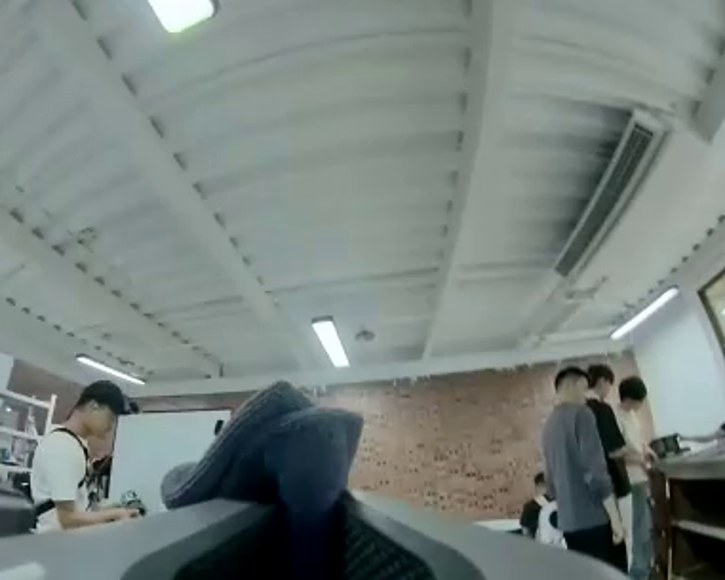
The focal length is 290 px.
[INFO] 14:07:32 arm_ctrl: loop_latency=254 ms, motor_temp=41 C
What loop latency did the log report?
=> The log reported a loop latency of 254 ms.
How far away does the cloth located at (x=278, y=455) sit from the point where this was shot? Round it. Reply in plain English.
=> I'd estimate 8cm.
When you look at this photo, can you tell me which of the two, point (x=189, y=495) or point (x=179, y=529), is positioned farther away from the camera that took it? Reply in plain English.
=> Probably point (x=189, y=495).
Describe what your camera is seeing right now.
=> I see a room with a white ribbed ceiling and strip lights, several people standing to the left and right, and a dark blue fabric-like item held up close in front of me.
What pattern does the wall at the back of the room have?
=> It has a reddish-brown brick pattern.
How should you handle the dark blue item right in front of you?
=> It looks like soft fabric, so I should grip it firmly enough that it doesn't slip and keep it from snagging.
